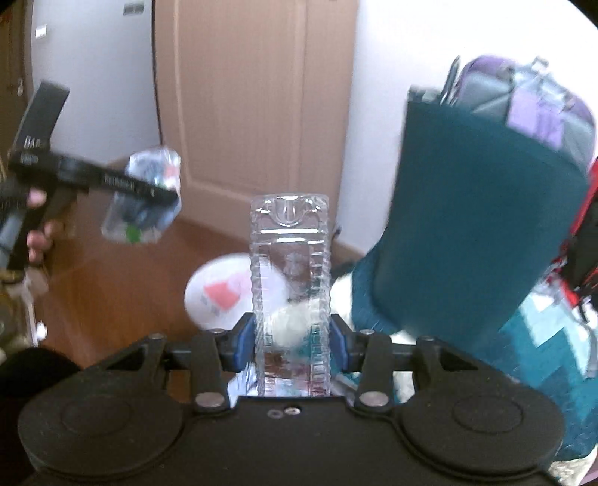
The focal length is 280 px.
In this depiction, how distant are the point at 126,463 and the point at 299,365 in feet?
0.32

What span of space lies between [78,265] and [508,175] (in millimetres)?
1451

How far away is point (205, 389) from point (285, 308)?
67 mm

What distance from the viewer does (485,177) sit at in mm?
181

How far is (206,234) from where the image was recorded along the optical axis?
1.19m

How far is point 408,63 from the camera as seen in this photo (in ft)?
1.78

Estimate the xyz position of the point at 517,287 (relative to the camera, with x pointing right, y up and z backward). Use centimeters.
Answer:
(20.9, -3.1, -19.9)

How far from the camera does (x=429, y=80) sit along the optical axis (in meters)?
0.53

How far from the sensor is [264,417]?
53mm

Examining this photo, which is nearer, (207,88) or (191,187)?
(207,88)

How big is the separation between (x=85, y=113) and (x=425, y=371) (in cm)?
221.2

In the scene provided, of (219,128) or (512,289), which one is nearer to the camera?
(512,289)

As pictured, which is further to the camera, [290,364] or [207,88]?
[207,88]

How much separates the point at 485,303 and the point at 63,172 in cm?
40.0

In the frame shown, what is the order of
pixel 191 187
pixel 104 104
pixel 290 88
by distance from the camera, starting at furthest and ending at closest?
pixel 104 104, pixel 191 187, pixel 290 88

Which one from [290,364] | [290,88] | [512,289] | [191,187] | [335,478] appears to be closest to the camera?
[335,478]

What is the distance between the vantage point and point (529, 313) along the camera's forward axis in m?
0.37

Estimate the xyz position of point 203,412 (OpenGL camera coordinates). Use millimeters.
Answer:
(-20, -35, -52)

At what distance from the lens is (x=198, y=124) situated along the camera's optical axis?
2.872ft

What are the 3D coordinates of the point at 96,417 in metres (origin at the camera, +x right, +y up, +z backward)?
(-0.043, -0.035, -0.041)

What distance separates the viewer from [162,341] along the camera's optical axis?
84mm

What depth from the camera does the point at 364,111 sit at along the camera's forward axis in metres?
0.70

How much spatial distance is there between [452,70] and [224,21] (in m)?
0.66
